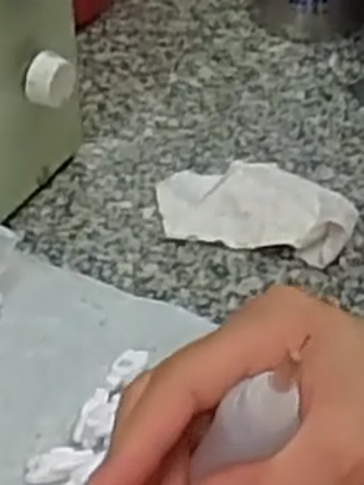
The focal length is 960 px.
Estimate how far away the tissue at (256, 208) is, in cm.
52.3
